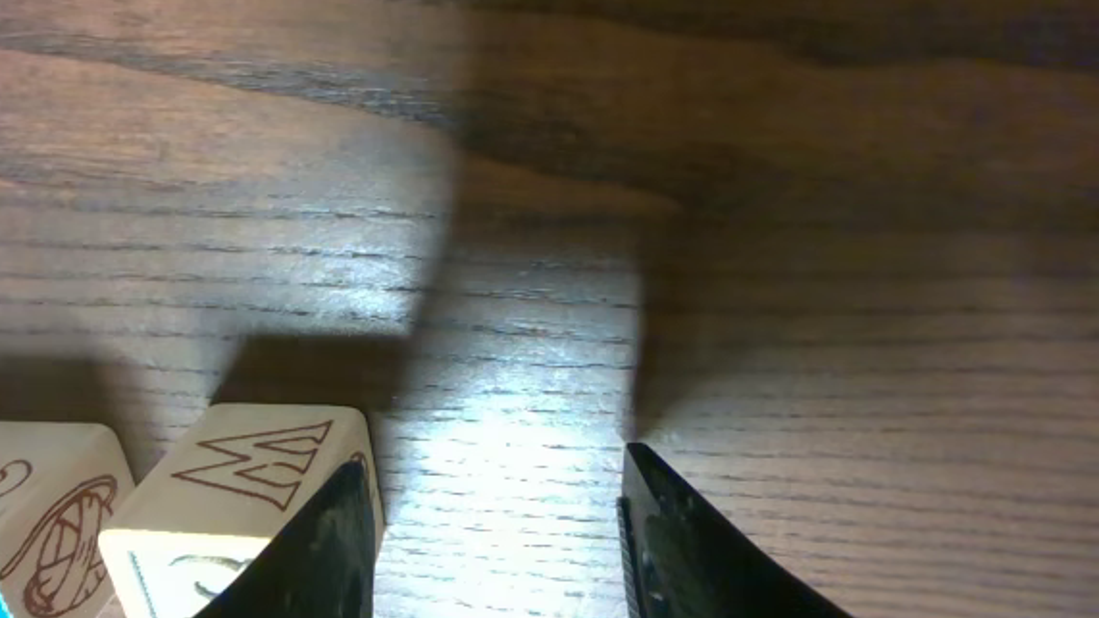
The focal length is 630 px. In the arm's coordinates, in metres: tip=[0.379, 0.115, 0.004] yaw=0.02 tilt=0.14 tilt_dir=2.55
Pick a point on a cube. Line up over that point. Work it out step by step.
Cube: at (241, 472)
Spot straight below the gripper: (485, 451)
Error right in the picture: about -0.036 m
Error up in the picture: about 0.005 m, after correcting for the viewing angle (in raw pixels, the point is below the landing spot)
Picture right, in the arm's axes = (cos(yaw), sin(yaw)) = (cos(0.02), sin(0.02)) = (1.000, 0.020)
Picture up, in the arm's axes = (-sin(yaw), cos(yaw)) = (-0.020, 1.000)
Move = error right * picture right + error up * picture up = -0.036 * (1.000, 0.020) + 0.005 * (-0.020, 1.000) = (-0.036, 0.004) m
Target = tip + move = (0.379, 0.115) + (-0.036, 0.004) = (0.343, 0.119) m
Distance to move = sqrt((-0.036)^2 + 0.004^2) = 0.036 m
Lined up already (within 0.02 m)? 0.036 >= 0.02, so no
